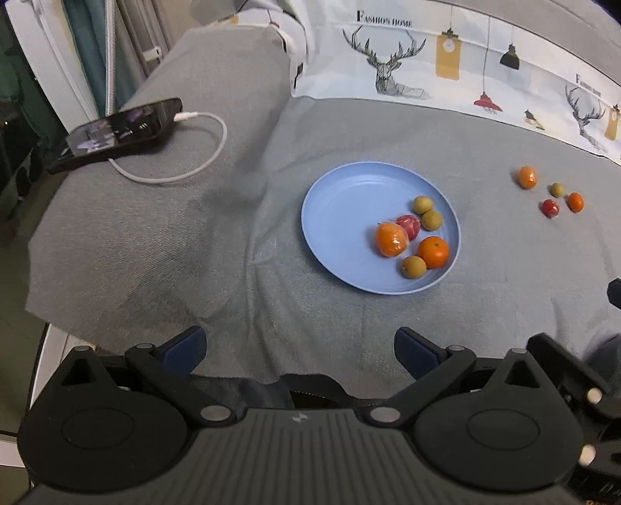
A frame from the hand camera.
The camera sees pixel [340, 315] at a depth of 12.0 in.
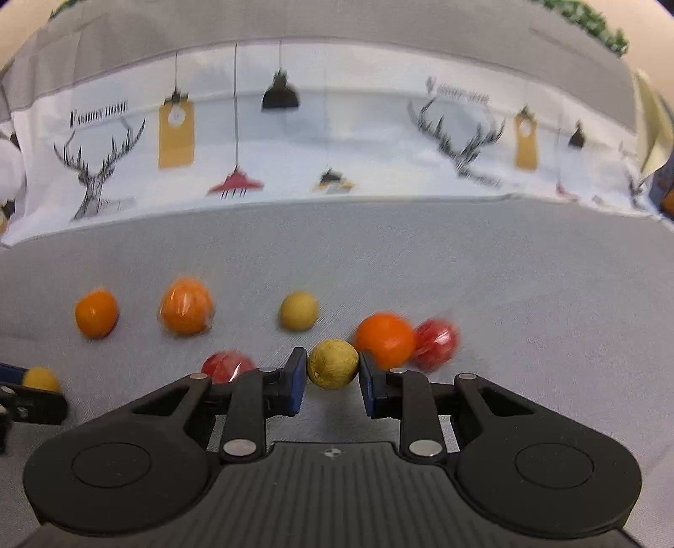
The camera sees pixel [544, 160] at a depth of 19.3 in.
